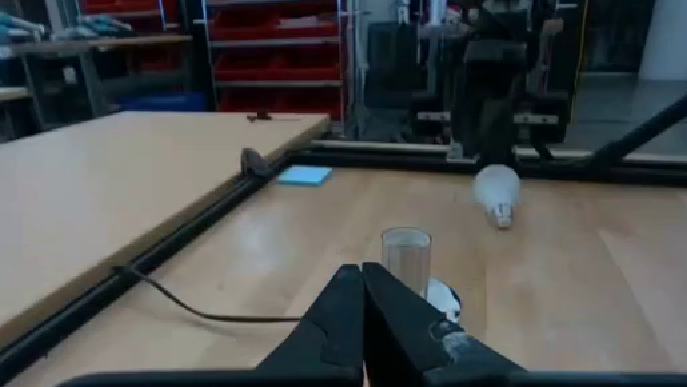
- If I'm looking through this camera, how far away is the spot at (439, 367)? Tell me briefly.
- Maybe 6.0 cm.
- what is distance of the spot at (468, 195) to the camera
Tell me briefly.
- Roughly 62.1 cm.
- Estimate how far the spot at (468, 195) lies from the spot at (286, 76) in the physical scene. Tell me briefly.
- I'd say 297.4 cm.
